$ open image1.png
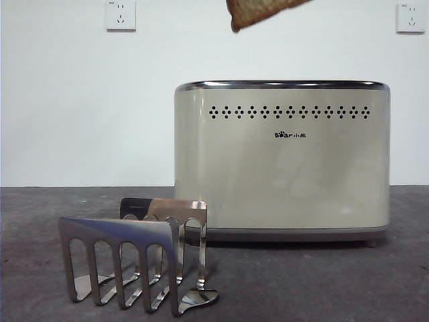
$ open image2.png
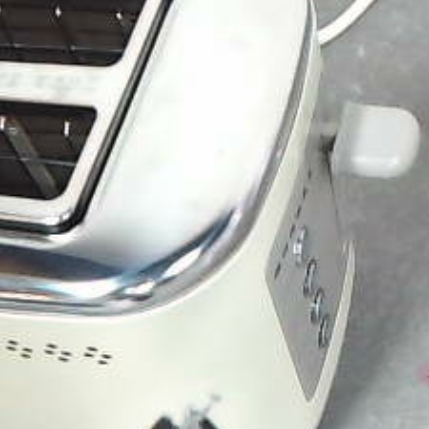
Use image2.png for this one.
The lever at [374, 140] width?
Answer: about 2.9 cm
